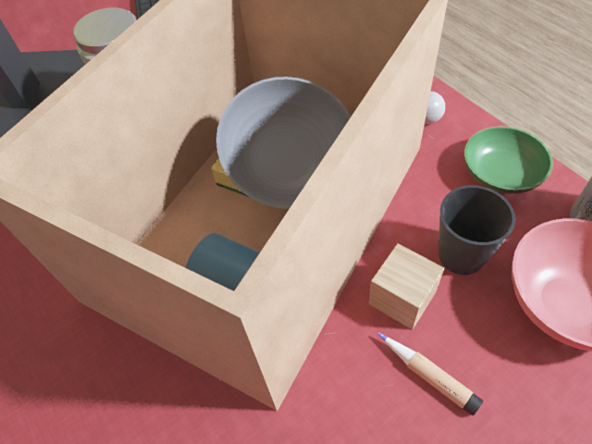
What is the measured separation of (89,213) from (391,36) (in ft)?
1.208

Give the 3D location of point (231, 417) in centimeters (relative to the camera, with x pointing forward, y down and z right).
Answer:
(48.8, 18.9, -6.2)

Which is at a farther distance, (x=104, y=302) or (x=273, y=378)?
(x=104, y=302)

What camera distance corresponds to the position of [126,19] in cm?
63.9

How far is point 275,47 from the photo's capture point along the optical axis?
640 mm

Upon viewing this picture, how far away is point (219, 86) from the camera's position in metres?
0.641

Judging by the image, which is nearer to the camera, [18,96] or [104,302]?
[104,302]

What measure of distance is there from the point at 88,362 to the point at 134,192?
18.7cm

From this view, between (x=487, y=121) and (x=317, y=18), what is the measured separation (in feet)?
0.925

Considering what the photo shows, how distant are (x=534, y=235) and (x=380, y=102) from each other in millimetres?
242

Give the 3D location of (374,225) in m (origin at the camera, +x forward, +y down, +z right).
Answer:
(0.580, 0.004, 0.091)

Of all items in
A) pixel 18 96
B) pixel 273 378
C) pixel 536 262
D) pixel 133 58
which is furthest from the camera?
pixel 18 96

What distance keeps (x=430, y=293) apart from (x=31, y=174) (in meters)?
0.387

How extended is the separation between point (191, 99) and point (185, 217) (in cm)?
14.3

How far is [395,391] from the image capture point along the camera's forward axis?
1.607 ft

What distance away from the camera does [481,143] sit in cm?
64.4

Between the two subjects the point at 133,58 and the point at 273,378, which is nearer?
the point at 273,378

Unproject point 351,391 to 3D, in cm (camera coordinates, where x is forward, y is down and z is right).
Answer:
(49.3, 16.7, 5.5)

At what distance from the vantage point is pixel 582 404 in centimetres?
47.0

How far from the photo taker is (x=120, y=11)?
65.0 centimetres

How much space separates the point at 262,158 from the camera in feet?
1.980

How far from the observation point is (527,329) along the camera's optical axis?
0.515 metres

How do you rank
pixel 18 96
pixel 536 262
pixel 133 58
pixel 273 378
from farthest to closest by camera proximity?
1. pixel 18 96
2. pixel 536 262
3. pixel 133 58
4. pixel 273 378
